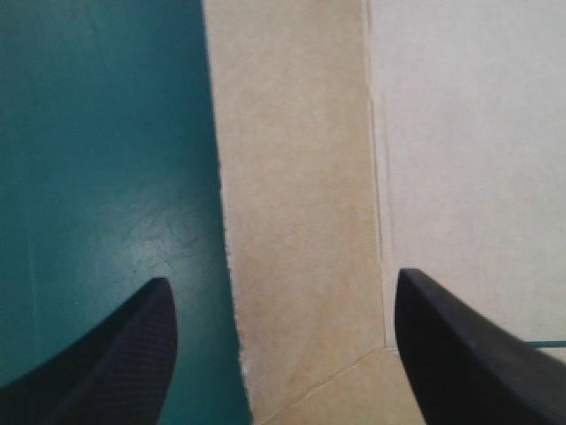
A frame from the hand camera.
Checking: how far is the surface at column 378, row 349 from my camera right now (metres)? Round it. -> 0.25
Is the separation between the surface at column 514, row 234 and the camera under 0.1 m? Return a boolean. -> False
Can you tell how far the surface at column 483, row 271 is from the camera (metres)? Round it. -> 0.24
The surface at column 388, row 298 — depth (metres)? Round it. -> 0.25
